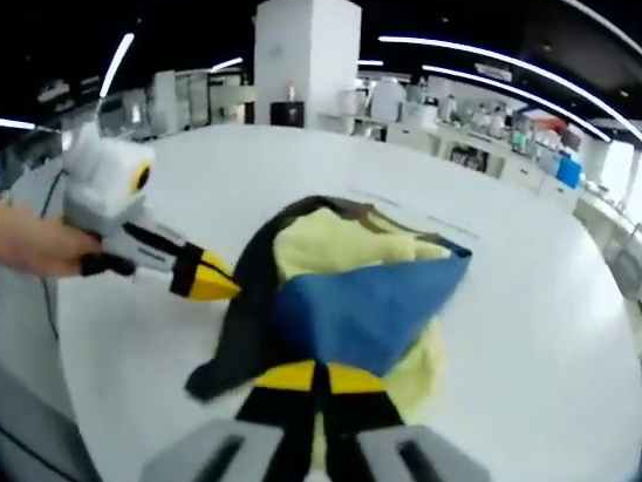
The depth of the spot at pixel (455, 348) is 8 inches.
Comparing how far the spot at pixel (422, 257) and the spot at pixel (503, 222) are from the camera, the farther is the spot at pixel (503, 222).
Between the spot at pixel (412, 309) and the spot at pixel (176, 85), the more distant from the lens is the spot at pixel (176, 85).
